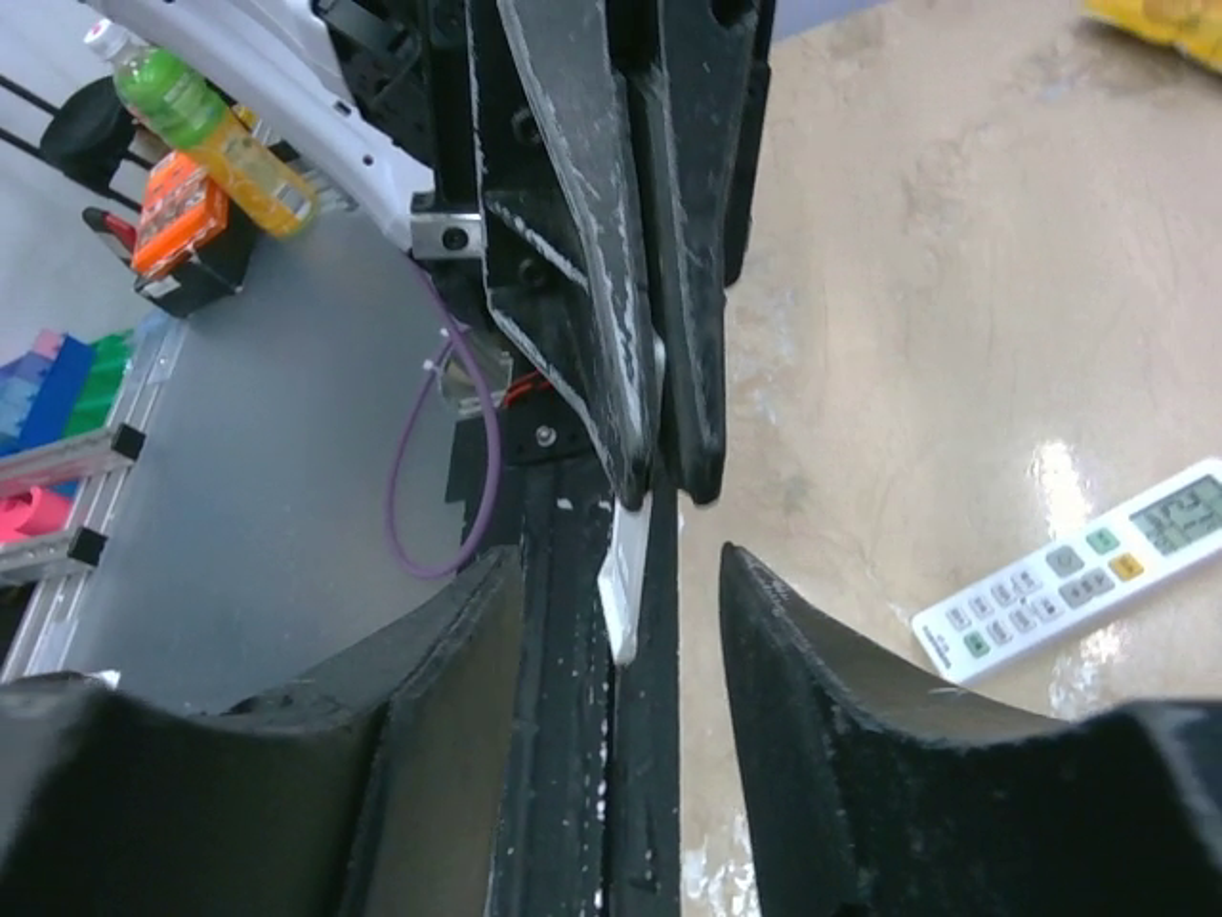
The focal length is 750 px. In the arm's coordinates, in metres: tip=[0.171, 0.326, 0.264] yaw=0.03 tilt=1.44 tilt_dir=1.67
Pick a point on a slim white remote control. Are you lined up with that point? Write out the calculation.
Slim white remote control: pixel (1072, 583)
Spot straight below the gripper: (845, 766)
Gap right in the image: about 0.110 m
Gap up in the image: about 0.063 m
Image right, in the arm's axes = (cos(yaw), sin(yaw)) = (cos(0.03), sin(0.03)) = (1.000, 0.030)
Image up, in the arm's axes = (-sin(yaw), cos(yaw)) = (-0.030, 1.000)
Move = gap right * image right + gap up * image up = 0.110 * (1.000, 0.030) + 0.063 * (-0.030, 1.000) = (0.108, 0.066) m
Target = tip + move = (0.171, 0.326) + (0.108, 0.066) = (0.279, 0.392) m
Length of the move = sqrt(0.108^2 + 0.066^2) = 0.127 m
Lined up (within 0.02 m)? 0.127 >= 0.02, so no
